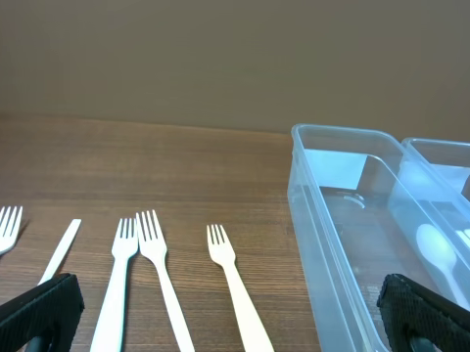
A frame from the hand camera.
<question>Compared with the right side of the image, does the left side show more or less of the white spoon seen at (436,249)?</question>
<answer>less</answer>
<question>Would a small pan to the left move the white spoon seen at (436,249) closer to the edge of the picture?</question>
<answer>yes</answer>
